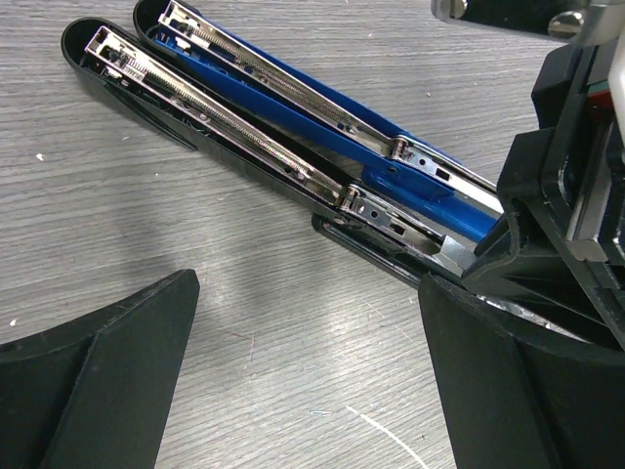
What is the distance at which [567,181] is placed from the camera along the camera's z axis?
3.67 inches

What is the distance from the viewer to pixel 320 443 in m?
0.211

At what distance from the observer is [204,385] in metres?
0.190

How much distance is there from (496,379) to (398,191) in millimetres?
158

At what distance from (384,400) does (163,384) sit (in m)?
0.151

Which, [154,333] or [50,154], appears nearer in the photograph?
[154,333]

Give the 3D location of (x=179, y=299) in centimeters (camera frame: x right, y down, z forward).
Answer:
(-4.6, 2.1, 13.0)

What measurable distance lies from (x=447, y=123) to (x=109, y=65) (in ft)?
0.672

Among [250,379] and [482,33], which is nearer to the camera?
[250,379]

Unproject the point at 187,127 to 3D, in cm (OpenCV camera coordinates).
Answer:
(-6.1, -5.3, 18.5)

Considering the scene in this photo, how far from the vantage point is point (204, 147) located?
0.195m

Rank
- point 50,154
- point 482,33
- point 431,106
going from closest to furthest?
point 50,154 → point 431,106 → point 482,33

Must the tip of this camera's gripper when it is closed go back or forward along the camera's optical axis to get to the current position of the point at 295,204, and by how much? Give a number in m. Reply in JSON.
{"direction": "forward", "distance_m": 0.065}

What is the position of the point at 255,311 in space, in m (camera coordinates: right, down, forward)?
(-0.030, 0.039, 0.202)

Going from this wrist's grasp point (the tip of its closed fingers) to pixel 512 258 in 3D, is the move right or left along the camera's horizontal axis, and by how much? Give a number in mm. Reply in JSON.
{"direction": "right", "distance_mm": 75}

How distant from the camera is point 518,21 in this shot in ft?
0.247

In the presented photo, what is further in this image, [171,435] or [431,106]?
[431,106]

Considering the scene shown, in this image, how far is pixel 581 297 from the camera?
143mm

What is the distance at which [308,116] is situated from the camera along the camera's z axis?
199 mm

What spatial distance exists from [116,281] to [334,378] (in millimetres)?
126

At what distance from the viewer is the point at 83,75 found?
175 millimetres

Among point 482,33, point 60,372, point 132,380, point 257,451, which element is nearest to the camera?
point 60,372

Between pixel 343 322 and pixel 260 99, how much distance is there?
13.0 centimetres

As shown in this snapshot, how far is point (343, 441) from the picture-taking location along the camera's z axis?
0.709 feet

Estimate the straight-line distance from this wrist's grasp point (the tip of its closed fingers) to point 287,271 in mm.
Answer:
62

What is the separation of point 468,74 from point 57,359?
29.2 centimetres

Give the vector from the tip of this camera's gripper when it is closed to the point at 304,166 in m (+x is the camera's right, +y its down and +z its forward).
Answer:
(-0.002, -0.053, 0.050)
